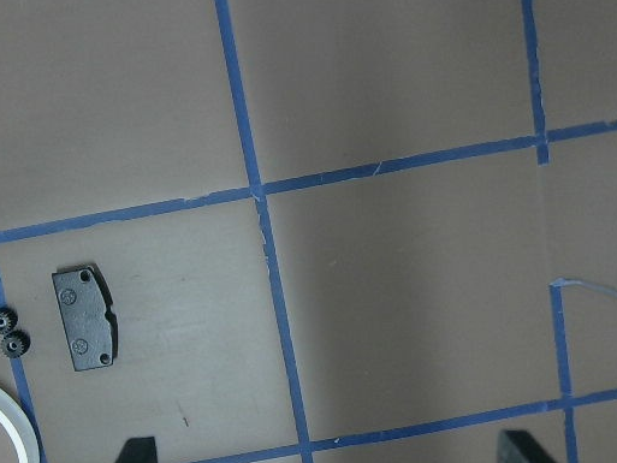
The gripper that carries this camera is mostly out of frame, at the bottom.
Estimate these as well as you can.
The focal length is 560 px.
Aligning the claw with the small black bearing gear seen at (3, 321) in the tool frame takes 0.258 m to the left and 0.046 m down.
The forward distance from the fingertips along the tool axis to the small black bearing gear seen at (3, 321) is 0.325 m.
